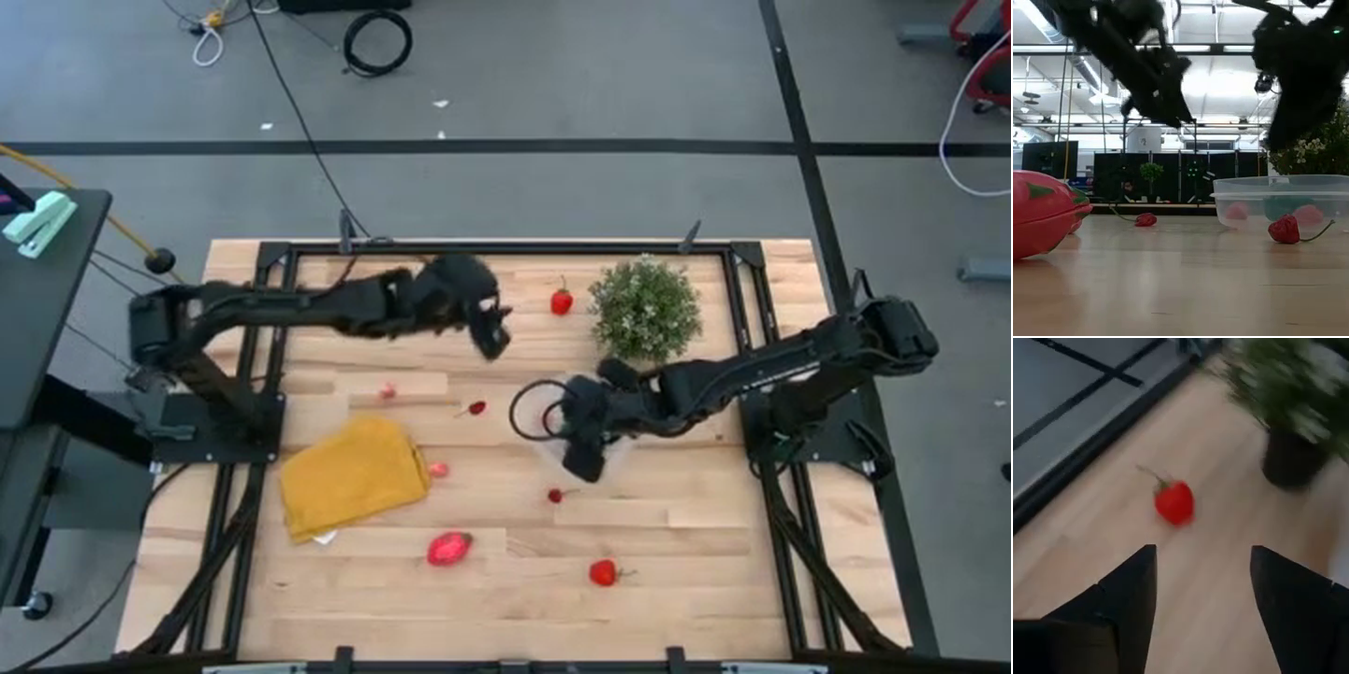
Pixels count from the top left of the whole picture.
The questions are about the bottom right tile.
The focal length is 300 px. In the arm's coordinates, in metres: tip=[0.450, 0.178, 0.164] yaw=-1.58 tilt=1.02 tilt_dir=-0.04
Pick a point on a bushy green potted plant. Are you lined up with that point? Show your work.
Bushy green potted plant: at (1315, 402)
Where the gripper would land, going straight down: (1178, 662)
Offset right in the image ≈ 0.090 m
Offset up in the image ≈ 0.141 m
Image right, in the arm's axes = (cos(yaw), sin(yaw)) = (cos(-1.58), sin(-1.58)) = (-0.009, -1.000)
Image up, in the arm's axes = (-sin(yaw), cos(yaw)) = (1.000, -0.009)
Move = offset right · image right + offset up · image up = 0.090 · (-0.009, -1.000) + 0.141 · (1.000, -0.009) = (0.140, -0.091) m
New position = tip + move = (0.450, 0.178) + (0.140, -0.091) = (0.590, 0.087) m
Length of the move = √(0.140² + (-0.091)²) = 0.167 m
Lined up (within 0.02 m)? 0.167 ≥ 0.02, so no
